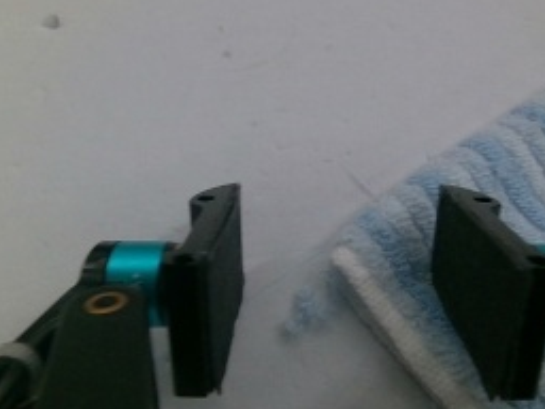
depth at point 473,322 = 3.0 inches
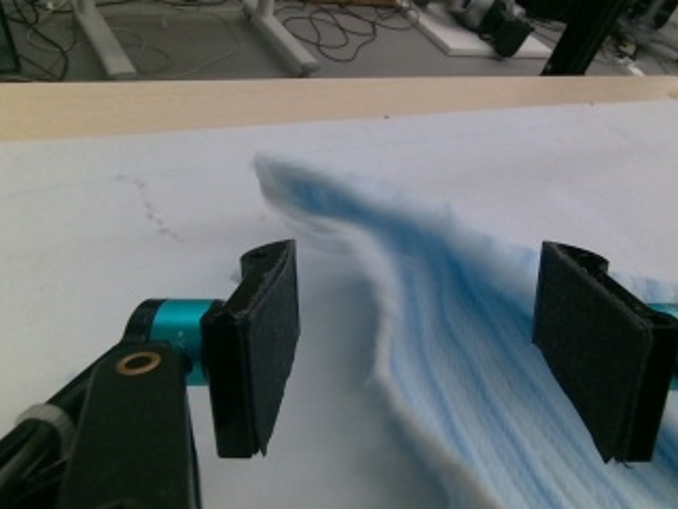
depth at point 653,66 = 100.2 inches
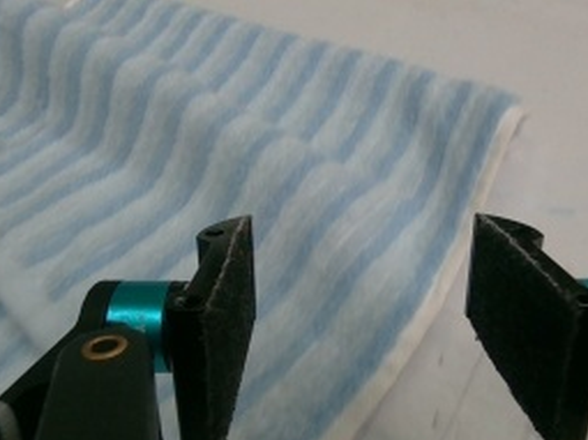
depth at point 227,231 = 3.7 inches
